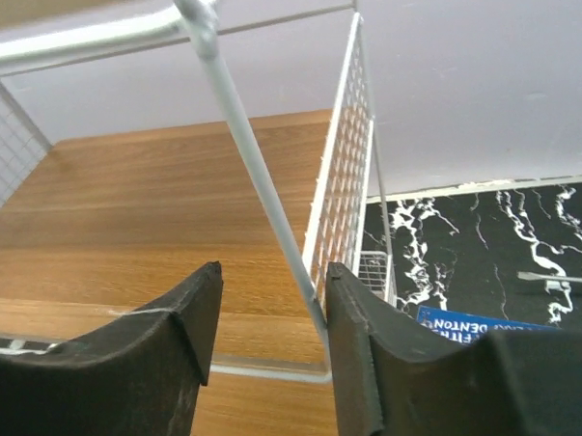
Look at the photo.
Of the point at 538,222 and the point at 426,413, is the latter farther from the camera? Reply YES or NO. NO
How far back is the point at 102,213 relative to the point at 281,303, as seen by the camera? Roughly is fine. It's 9 centimeters farther away.
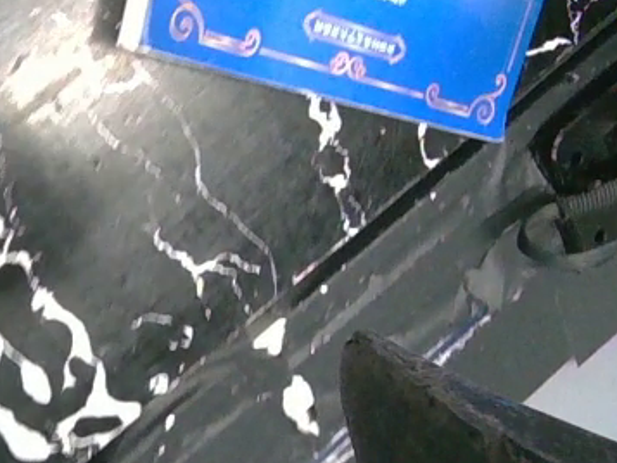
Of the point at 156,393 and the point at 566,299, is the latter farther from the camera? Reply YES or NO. YES
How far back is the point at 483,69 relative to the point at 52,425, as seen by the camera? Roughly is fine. It's 5 centimeters farther away.
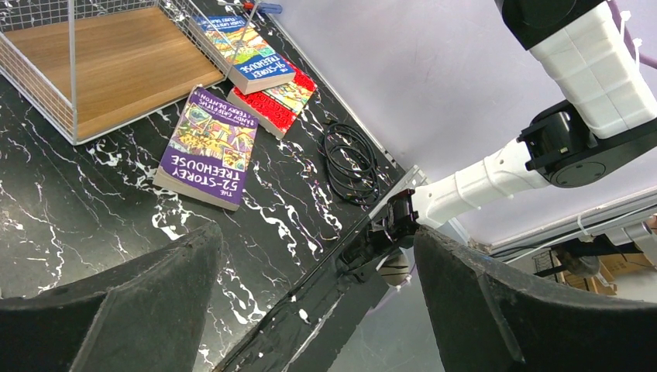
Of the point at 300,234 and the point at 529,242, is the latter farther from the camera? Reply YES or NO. YES
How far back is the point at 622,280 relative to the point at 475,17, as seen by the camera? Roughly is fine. It's 187 centimeters farther away.
